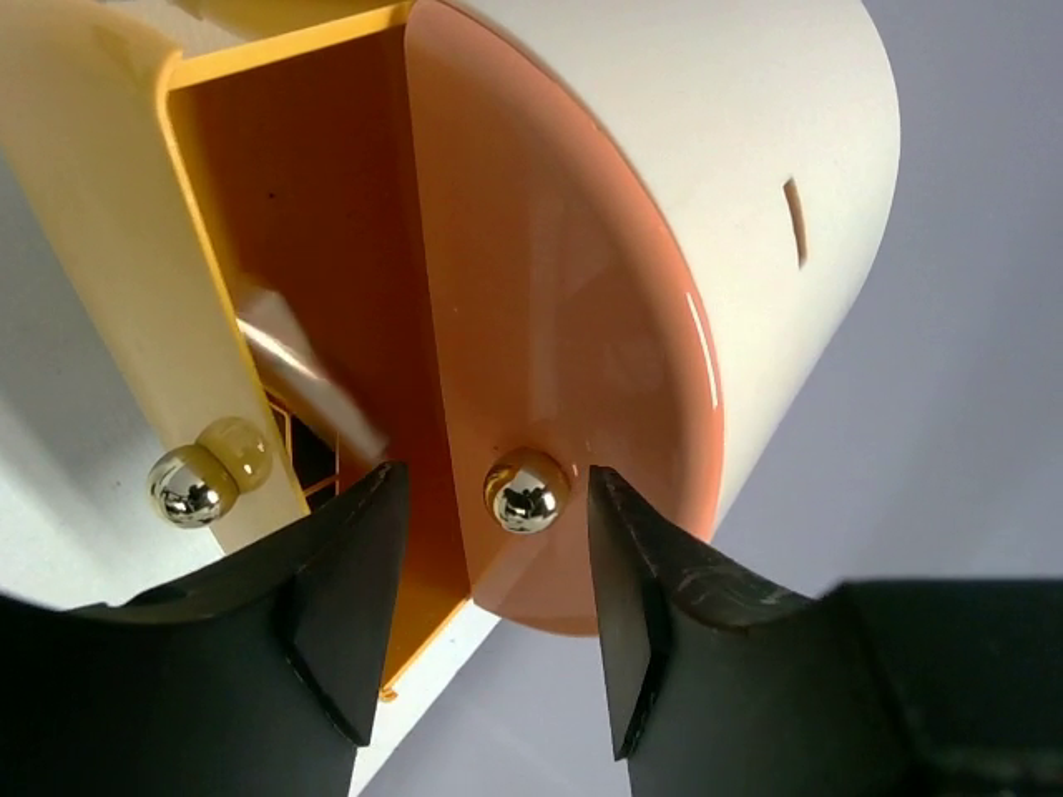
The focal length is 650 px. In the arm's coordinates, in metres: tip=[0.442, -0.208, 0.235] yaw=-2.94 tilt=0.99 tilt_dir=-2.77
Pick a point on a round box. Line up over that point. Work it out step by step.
Round box: at (698, 200)
Spot straight below the gripper: (24, 233)
Gap right in the image ≈ 0.046 m
Gap up in the image ≈ 0.054 m
Image right, in the arm's axes = (cos(yaw), sin(yaw)) = (cos(-2.94), sin(-2.94)) = (-0.980, -0.200)
Image up, in the arm's axes = (-sin(yaw), cos(yaw)) = (0.200, -0.980)
Move = gap right × image right + gap up × image up = 0.046 × (-0.980, -0.200) + 0.054 × (0.200, -0.980) = (-0.034, -0.062) m
Goal = tip + move = (0.442, -0.208) + (-0.034, -0.062) = (0.408, -0.270) m
Distance to move = √((-0.034)² + (-0.062)²) = 0.071 m
Lined up to begin with (within 0.02 m)? 0.071 ≥ 0.02, so no
